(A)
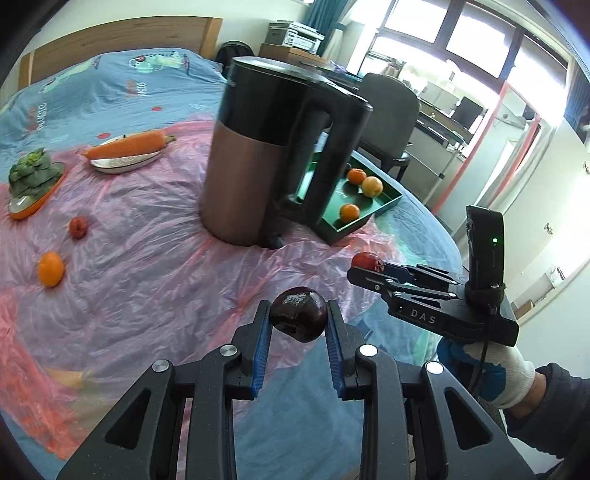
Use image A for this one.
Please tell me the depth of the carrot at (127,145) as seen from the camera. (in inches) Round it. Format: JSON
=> {"answer_in": 13}
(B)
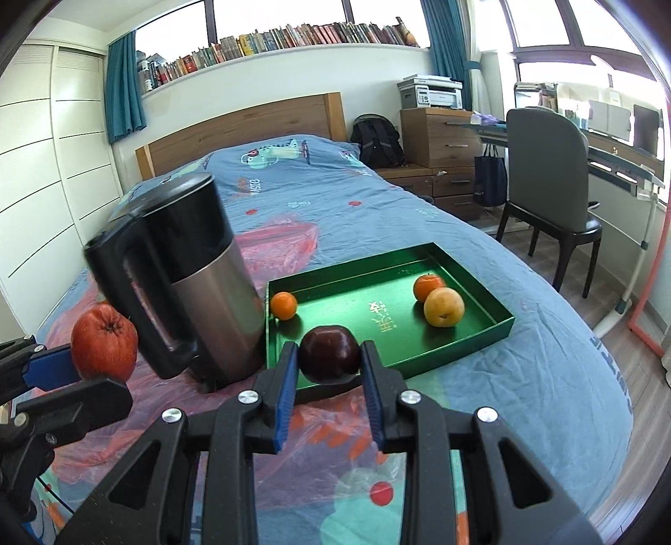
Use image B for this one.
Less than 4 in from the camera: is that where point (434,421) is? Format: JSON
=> {"answer": true}
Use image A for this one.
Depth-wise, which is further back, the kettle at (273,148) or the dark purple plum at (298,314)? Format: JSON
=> {"answer": "kettle"}
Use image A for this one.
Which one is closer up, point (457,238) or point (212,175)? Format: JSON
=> {"answer": "point (212,175)"}
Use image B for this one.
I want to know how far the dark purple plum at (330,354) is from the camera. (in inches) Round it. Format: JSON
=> {"answer_in": 4}
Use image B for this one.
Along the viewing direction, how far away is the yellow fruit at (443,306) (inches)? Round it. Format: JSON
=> {"answer_in": 11}
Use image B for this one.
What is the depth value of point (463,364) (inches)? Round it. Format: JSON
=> {"answer_in": 10}
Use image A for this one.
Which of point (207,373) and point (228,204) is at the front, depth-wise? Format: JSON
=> {"answer": "point (207,373)"}
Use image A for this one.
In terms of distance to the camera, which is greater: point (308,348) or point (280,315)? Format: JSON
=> {"answer": "point (308,348)"}
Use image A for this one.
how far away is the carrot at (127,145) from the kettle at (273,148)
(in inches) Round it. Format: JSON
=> {"answer_in": 14}
